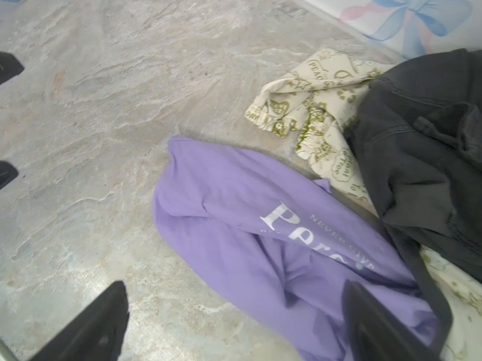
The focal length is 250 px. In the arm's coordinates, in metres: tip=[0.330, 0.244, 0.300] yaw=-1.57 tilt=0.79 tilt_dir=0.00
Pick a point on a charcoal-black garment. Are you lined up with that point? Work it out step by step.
Charcoal-black garment: at (452, 133)
Spot straight below the gripper: (235, 255)
Gap right in the picture ≈ 0.283 m
Gap up in the picture ≈ 0.138 m
Picture right, in the arm's axes = (cos(yaw), sin(yaw)) = (cos(-1.57), sin(-1.57)) = (0.001, -1.000)
Picture up, in the arm's axes = (-sin(yaw), cos(yaw)) = (1.000, 0.001)
Move = gap right · picture right + gap up · picture up = 0.283 · (0.001, -1.000) + 0.138 · (1.000, 0.001) = (0.138, -0.283) m
Target = tip + move = (0.330, 0.244) + (0.138, -0.283) = (0.468, -0.039) m
Distance to move = √(0.138² + (-0.283)²) = 0.315 m
Lined up (within 0.02 m)? 0.315 ≥ 0.02, so no
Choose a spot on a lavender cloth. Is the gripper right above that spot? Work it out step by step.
Lavender cloth: at (275, 244)
Spot straight below the gripper: (235, 255)
Gap right in the picture ≈ 0.056 m
Gap up in the picture ≈ 0.013 m
Picture right, in the arm's axes = (cos(yaw), sin(yaw)) = (cos(-1.57), sin(-1.57)) = (0.001, -1.000)
Picture up, in the arm's axes = (-sin(yaw), cos(yaw)) = (1.000, 0.001)
Move = gap right · picture right + gap up · picture up = 0.056 · (0.001, -1.000) + 0.013 · (1.000, 0.001) = (0.013, -0.056) m
Target = tip + move = (0.330, 0.244) + (0.013, -0.056) = (0.343, 0.188) m
Distance to move = √(0.013² + (-0.056)²) = 0.057 m
Lined up (within 0.02 m)? 0.057 ≥ 0.02, so no
